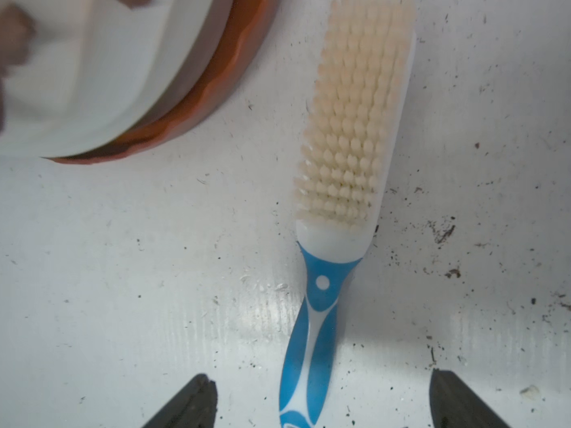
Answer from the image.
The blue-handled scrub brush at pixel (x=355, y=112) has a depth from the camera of 10.7 centimetres.
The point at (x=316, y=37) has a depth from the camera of 12.2 centimetres.
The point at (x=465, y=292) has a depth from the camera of 11.1 centimetres.
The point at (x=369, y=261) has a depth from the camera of 12.2 centimetres.
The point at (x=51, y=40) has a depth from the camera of 9.1 centimetres.
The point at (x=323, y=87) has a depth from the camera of 11.2 centimetres.
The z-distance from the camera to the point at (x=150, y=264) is 15.7 centimetres.
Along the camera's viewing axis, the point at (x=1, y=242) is 18.8 centimetres out.
